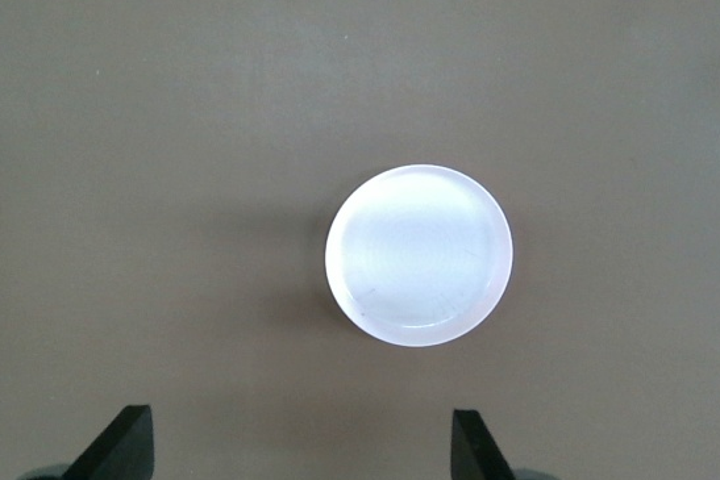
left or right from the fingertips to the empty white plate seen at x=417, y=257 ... right
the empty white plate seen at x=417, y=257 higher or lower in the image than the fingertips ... higher
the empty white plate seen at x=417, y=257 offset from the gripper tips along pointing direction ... 14 inches
